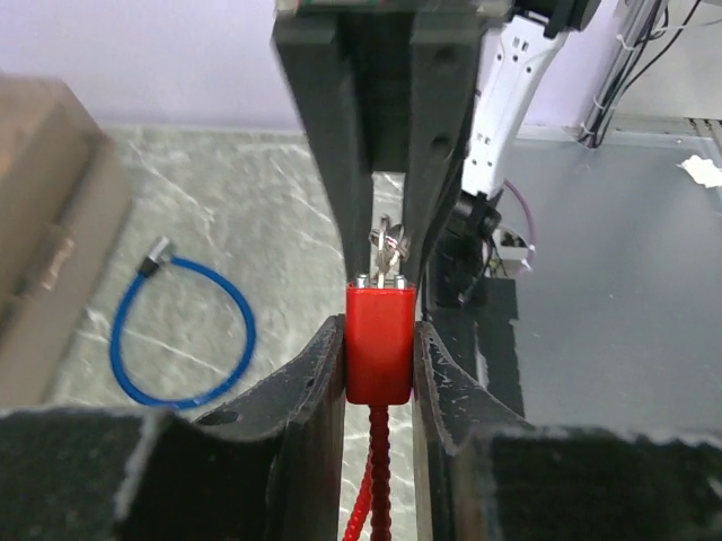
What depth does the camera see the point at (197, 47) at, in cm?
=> 80.0 cm.
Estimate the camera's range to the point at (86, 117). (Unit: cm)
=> Its depth is about 66.8 cm.
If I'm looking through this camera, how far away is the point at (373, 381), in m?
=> The camera is 0.094 m from the point at (373, 381).
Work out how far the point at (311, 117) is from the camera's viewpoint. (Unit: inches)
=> Roughly 7.1 in.
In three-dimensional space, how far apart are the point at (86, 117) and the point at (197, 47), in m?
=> Best guess: 0.226 m.
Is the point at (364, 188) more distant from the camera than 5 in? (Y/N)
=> Y
